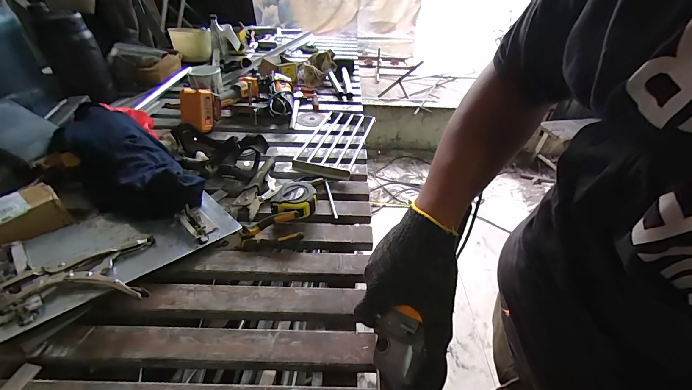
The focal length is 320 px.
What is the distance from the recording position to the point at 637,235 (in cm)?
22.6

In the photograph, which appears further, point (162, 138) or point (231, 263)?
point (162, 138)

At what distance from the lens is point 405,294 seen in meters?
0.359

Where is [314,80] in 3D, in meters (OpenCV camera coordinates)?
(-0.123, -0.439, 1.228)

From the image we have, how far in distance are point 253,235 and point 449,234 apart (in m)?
0.389

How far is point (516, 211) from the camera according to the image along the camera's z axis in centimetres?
205.8

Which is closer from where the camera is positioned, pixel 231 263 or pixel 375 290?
pixel 375 290

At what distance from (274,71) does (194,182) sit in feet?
2.144

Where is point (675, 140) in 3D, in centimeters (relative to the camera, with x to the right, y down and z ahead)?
(20.9, -3.4, 20.3)

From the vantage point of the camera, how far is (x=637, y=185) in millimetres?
237

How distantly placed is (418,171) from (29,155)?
2.056 meters

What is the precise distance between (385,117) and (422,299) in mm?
2092

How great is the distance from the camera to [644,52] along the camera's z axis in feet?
0.639

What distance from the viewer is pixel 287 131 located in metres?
0.958

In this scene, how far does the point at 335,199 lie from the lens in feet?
2.364

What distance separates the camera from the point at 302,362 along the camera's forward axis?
0.450 meters

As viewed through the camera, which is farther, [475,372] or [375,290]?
[475,372]

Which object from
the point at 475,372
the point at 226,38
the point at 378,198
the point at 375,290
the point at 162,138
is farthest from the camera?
the point at 378,198

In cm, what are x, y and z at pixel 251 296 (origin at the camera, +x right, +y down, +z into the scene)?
(-15.4, 16.6, 52.2)

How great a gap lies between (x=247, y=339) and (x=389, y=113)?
2.055 m

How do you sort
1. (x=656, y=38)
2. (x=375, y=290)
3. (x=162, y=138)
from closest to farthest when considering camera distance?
(x=656, y=38) < (x=375, y=290) < (x=162, y=138)

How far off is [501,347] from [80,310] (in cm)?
65.9

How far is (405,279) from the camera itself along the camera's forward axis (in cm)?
35.3
